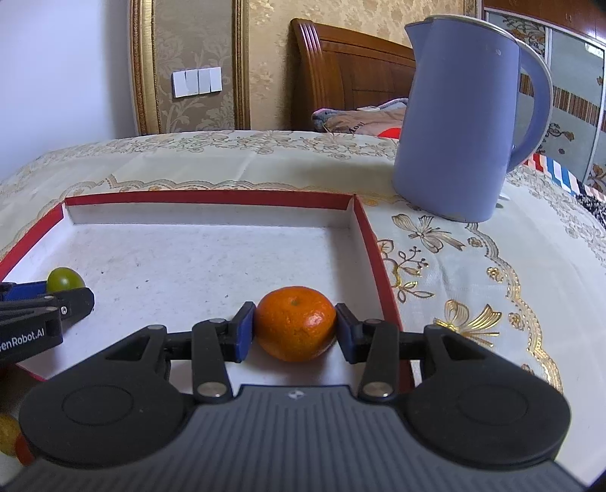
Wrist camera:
how far between the orange tangerine at (x=296, y=327) and the spot at pixel (x=121, y=60)
Report lengths in millimeters.
1006

in the picture how much farther away the spot at pixel (x=403, y=80) is than the embroidered tablecloth at (x=474, y=273)
Report lengths in millimeters.
1152

Which is closer: the tall lavender kettle at (x=460, y=125), the orange tangerine at (x=296, y=327)?
orange tangerine

Estimate how far from the lens the green fruit at (x=65, y=279) is. Report lengths in millimeters.
151

